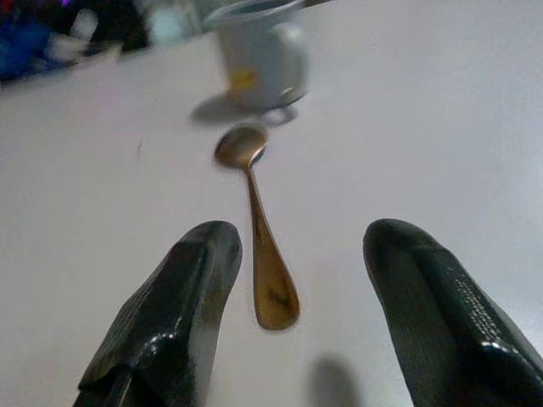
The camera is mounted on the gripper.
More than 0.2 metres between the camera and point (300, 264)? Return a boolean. False
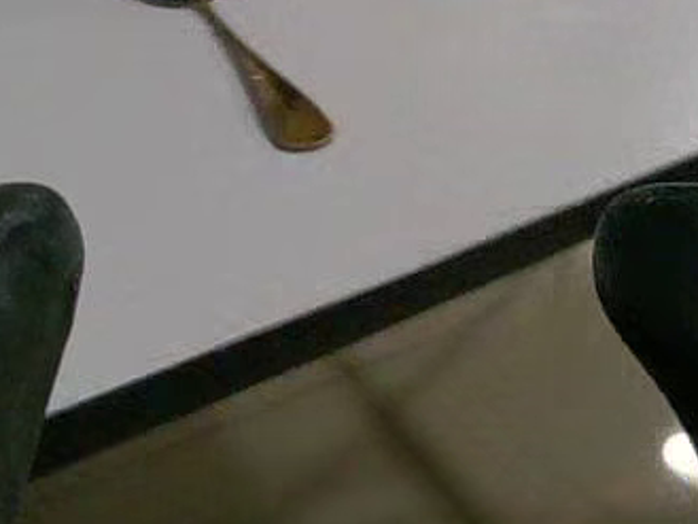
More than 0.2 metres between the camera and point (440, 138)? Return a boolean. True
